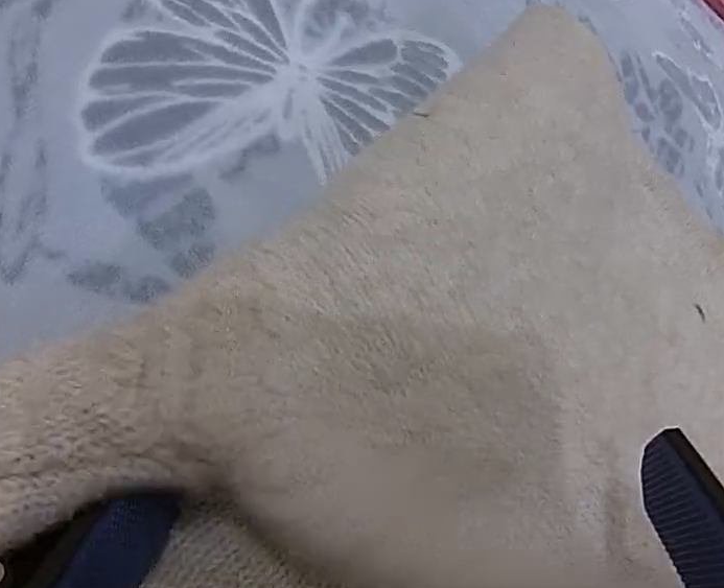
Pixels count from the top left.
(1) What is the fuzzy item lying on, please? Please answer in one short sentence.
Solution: It is lying on a grey-blue fabric with a butterfly pattern.
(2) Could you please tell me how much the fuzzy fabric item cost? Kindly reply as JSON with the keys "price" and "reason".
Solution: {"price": null, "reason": "The price can't be told from the photo."}
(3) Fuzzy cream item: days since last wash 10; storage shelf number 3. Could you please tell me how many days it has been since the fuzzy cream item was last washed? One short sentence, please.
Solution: It was last washed 10 days ago.
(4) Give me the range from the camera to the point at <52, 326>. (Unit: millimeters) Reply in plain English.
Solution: Roughly 113 millimeters from the viewpoint.
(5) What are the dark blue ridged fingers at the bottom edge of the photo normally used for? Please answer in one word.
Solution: Gripping
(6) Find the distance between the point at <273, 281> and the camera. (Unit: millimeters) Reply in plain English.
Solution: The depth is 131 millimeters.
